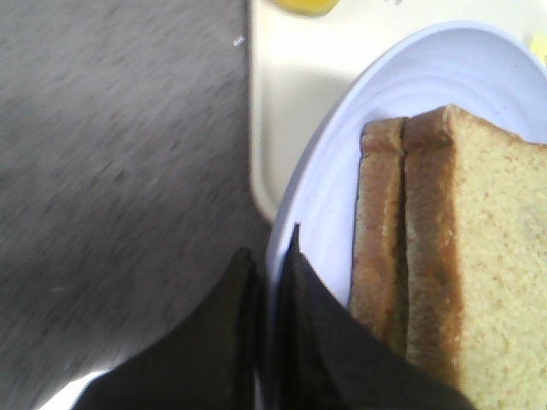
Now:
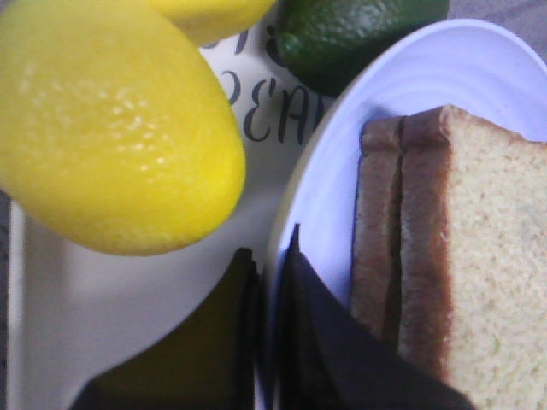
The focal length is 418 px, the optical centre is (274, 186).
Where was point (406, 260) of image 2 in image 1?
moved
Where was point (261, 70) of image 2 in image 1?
out of view
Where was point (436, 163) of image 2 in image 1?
moved
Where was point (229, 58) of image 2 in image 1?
out of view
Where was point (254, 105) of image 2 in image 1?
out of view
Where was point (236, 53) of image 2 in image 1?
out of view
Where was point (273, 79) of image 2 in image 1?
out of view
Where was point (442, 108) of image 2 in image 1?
moved
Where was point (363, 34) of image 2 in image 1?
out of view
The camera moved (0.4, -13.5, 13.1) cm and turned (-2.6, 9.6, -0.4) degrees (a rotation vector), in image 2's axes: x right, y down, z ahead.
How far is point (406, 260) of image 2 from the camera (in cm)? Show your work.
Match in image 1: it moved, so can't triangulate
Estimated depth ≈ 15.3 cm
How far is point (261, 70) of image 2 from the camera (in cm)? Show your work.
Match in image 1: out of view, so can't triangulate
Estimated depth ≈ 19.9 cm
